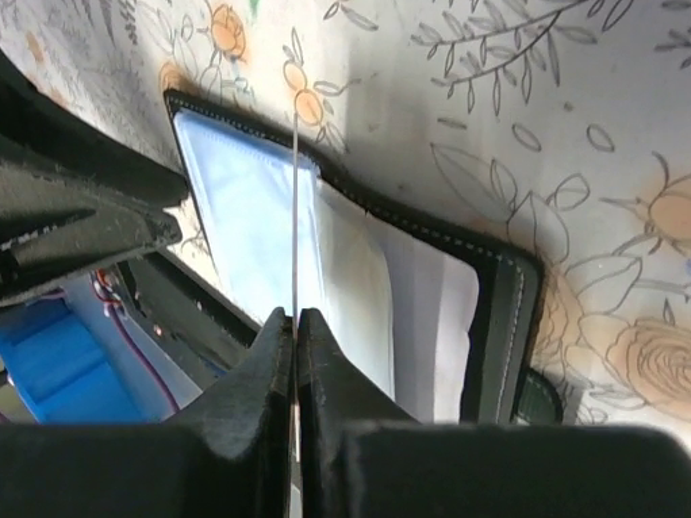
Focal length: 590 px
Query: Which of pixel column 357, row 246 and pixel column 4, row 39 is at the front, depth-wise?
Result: pixel column 357, row 246
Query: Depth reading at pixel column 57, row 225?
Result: about 8.7 inches
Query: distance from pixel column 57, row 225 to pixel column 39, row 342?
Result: about 25.5 inches
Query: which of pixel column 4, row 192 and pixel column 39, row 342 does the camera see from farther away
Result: pixel column 39, row 342
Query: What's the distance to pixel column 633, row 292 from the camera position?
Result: about 5.0 inches
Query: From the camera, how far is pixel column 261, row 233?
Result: about 8.4 inches
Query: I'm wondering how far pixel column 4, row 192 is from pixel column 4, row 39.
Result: about 9.0 inches
